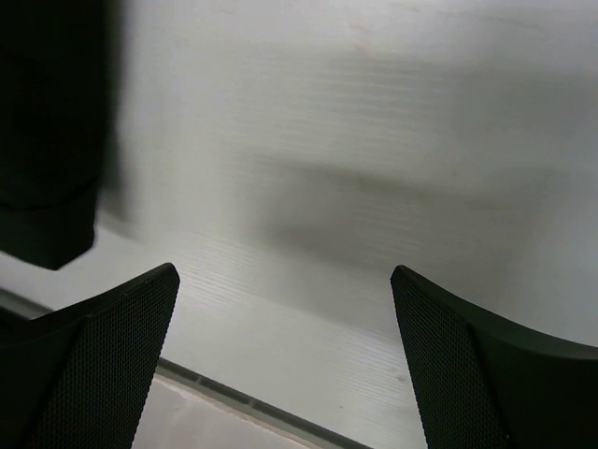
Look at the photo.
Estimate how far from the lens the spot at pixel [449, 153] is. 13.6cm
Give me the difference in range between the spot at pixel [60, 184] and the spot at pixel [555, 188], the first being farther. 5.8cm
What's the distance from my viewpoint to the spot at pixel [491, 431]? 7.4cm
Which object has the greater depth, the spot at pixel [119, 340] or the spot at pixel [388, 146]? The spot at pixel [388, 146]
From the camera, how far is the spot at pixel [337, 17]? 12.6cm
